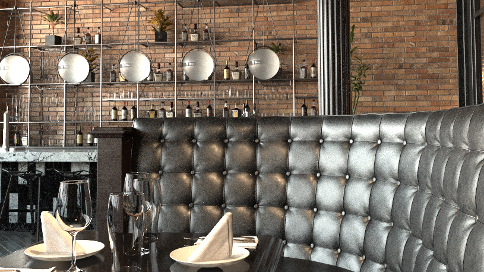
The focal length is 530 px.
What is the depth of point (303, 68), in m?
7.436
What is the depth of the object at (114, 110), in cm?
785.1
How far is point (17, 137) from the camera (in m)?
7.975
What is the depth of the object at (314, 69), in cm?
748.5
